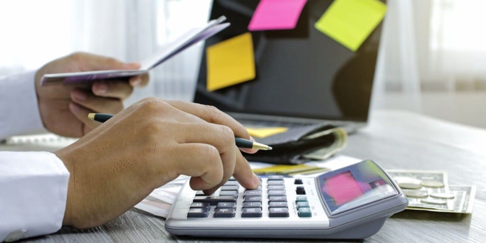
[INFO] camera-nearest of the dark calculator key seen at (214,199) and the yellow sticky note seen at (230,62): the dark calculator key
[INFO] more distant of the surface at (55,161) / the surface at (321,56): the surface at (321,56)
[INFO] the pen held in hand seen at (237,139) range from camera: 551 mm
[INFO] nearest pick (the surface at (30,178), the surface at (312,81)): the surface at (30,178)
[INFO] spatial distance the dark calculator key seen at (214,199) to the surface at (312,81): 424 mm
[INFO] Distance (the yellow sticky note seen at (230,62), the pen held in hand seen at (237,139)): 464 mm
